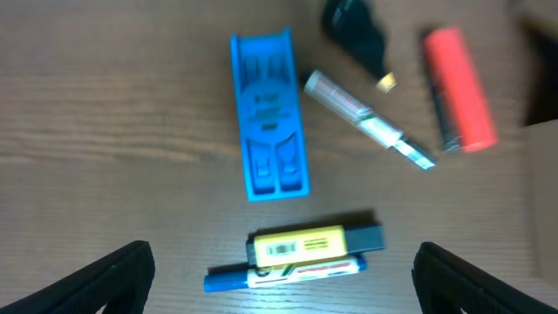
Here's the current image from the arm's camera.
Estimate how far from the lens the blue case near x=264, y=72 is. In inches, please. 10 in.
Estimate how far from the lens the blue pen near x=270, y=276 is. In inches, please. 9 in.
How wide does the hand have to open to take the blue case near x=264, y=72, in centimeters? 5 cm.
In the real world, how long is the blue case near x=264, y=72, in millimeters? 147 mm.
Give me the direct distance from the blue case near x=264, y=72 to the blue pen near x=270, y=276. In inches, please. 7 in.
